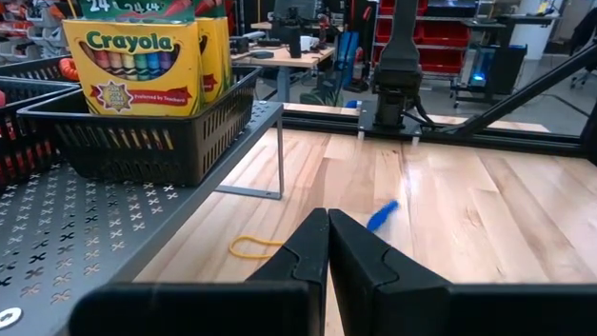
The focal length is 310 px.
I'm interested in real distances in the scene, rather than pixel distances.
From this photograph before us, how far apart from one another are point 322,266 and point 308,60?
6.182 feet

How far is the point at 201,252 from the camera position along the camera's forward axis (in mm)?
344

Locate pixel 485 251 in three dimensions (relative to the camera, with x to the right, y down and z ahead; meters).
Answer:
(0.212, 0.095, 0.345)

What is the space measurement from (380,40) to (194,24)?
3980 millimetres

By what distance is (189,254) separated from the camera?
0.34 m

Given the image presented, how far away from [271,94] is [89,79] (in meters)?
2.37

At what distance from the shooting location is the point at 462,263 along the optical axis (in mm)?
330

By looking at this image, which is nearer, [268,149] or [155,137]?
[155,137]

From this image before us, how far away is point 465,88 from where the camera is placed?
11.427 ft

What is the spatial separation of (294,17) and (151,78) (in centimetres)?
232.6

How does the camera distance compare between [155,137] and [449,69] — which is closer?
[155,137]

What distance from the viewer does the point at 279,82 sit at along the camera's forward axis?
221.1 centimetres

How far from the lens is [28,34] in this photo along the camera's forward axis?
89.31 inches

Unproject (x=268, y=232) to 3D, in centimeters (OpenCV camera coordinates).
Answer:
(-3.7, 7.8, 37.3)

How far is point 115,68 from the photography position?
0.632ft

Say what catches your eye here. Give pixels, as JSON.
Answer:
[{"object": "orange rubber band", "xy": [252, 247]}, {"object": "blue rubber band", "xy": [383, 215]}]

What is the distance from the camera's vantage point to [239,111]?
0.26 meters

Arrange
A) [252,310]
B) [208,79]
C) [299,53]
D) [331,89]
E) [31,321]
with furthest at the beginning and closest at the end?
[331,89]
[299,53]
[208,79]
[31,321]
[252,310]
